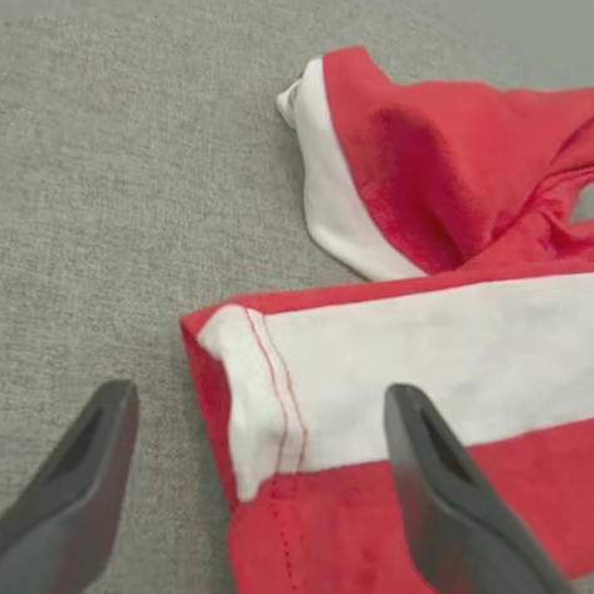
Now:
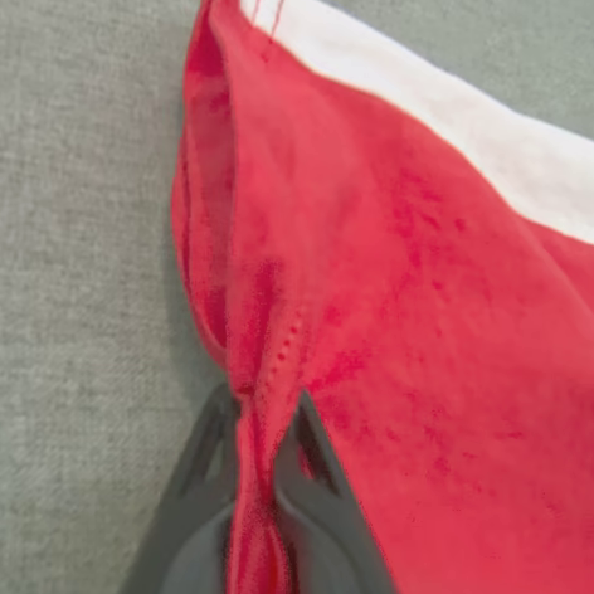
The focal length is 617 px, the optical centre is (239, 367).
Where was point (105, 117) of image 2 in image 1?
[140, 45]
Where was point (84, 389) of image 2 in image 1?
[119, 179]
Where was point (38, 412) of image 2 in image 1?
[88, 185]
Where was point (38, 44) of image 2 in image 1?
[99, 2]
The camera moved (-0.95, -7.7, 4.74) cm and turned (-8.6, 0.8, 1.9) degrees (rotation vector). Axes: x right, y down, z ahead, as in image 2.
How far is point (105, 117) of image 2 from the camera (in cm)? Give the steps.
Same point in image 1: (140, 45)
Lens distortion: small
Corrected for the turn = (140, 45) rotated by (8.6, -0.8, -1.9) degrees = (108, -81)
Parallax in y = -81 - 117 = -198 px
Pixels from centre = -81 - 367 = -448 px
Depth = (focal length * move down - pixels from centre * move ahead) / parallax = (617 * (-7.7) - (-448) * 4.74) / (-198) = (-4750.9 - (-2123.52)) / (-198) = -2627.38 / (-198) = 13.3 cm
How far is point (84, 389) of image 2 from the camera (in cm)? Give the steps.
Same point in image 1: (119, 179)
Lens distortion: small
Corrected for the turn = (119, 179) rotated by (8.6, -0.8, -1.9) degrees = (94, 76)
Parallax in y = 76 - 389 = -313 px
Pixels from centre = 76 - 367 = -291 px
Depth = (focal length * move down - pixels from centre * move ahead) / parallax = (617 * (-7.7) - (-291) * 4.74) / (-313) = (-4750.9 - (-1379.34)) / (-313) = -3371.56 / (-313) = 10.8 cm
